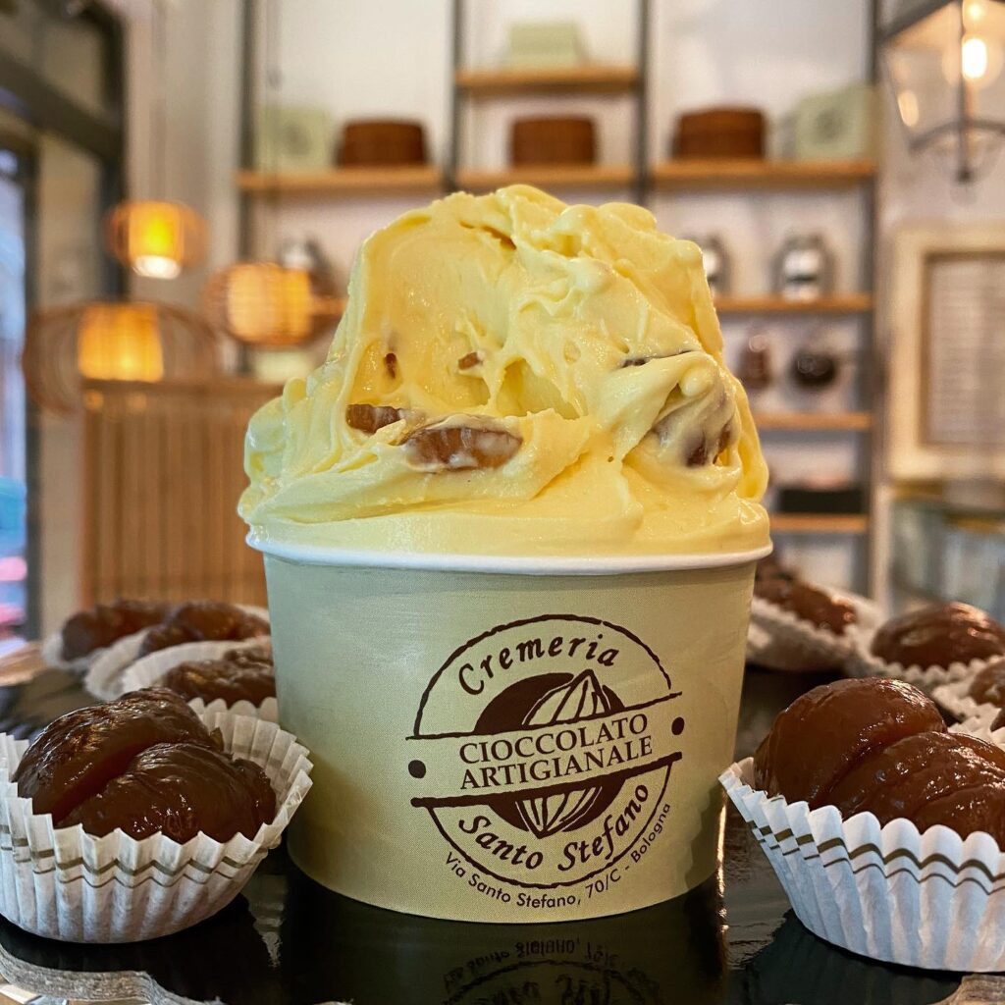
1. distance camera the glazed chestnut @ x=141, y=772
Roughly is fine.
It's roughly 28 cm from the lens.
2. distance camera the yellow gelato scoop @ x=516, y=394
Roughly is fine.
It's roughly 30 cm from the lens.
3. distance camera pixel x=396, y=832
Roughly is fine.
It's roughly 29 cm from the lens.
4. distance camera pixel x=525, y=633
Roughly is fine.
It's roughly 28 cm from the lens.
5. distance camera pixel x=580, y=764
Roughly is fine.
It's roughly 28 cm from the lens.
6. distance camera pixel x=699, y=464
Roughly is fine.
It's roughly 29 cm from the lens.
